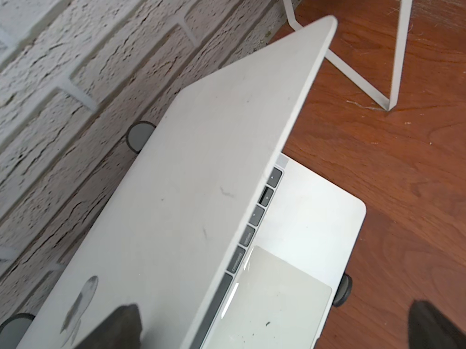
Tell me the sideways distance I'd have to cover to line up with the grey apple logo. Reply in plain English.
Something like 0.113 metres to the left.
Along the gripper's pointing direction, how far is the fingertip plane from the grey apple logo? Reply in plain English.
0.055 metres more.
